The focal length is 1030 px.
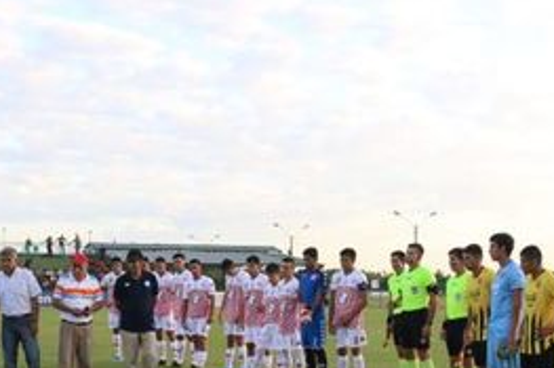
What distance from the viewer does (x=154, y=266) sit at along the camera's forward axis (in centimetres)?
2311

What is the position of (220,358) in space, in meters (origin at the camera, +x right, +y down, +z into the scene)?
(-1.35, 4.15, 24.13)

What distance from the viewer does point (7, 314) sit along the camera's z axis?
552 inches

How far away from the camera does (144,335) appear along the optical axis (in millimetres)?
14723

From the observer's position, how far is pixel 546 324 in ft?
39.2

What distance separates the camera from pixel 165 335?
72.6ft

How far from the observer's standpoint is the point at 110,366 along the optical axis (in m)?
20.4

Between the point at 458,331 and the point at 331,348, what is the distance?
12.2m

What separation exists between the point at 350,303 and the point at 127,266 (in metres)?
3.62

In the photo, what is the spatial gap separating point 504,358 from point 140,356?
525 cm

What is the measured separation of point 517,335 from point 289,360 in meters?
5.95

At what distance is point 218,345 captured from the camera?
28.6m

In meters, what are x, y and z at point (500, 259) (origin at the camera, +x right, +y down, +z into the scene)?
(2.80, 0.96, 12.89)

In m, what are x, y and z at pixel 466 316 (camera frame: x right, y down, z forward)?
(2.65, 1.86, 14.31)

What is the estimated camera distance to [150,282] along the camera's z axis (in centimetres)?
1488

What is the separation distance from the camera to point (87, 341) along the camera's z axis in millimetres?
14222
